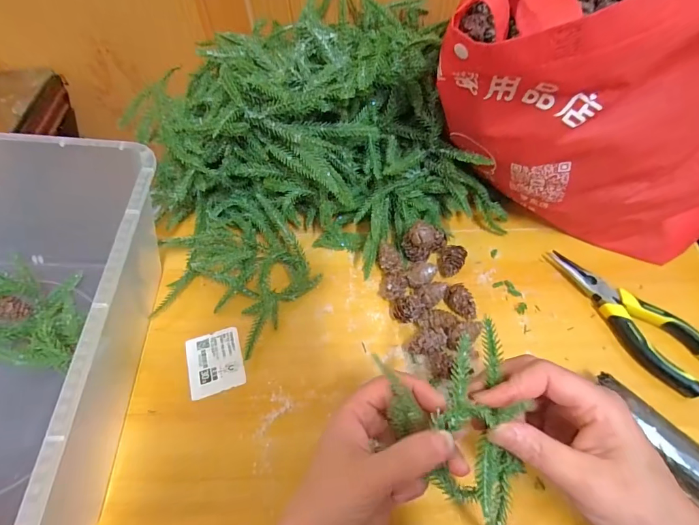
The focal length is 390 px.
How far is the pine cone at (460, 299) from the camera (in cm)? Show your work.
Opposite edges: (448, 286), (474, 319)
Actual span: about 4.0 cm
Span in the image = sqrt((474 - 448)^2 + (319 - 286)^2) = 42 px
Distance = focal length * actual span / span in the image = 390 * 4.0 / 42 = 37.1 cm
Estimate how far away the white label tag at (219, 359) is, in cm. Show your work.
Opposite edges: (206, 334), (218, 393)
Actual span: about 5.5 cm
Span in the image = sqrt((218 - 206)^2 + (393 - 334)^2) = 60 px
Distance = focal length * actual span / span in the image = 390 * 5.5 / 60 = 35.8 cm
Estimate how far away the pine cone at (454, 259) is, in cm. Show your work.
Opposite edges: (451, 244), (451, 277)
Actual span: about 3.3 cm
Span in the image = 277 - 244 = 33 px
Distance = focal length * actual span / span in the image = 390 * 3.3 / 33 = 39.0 cm
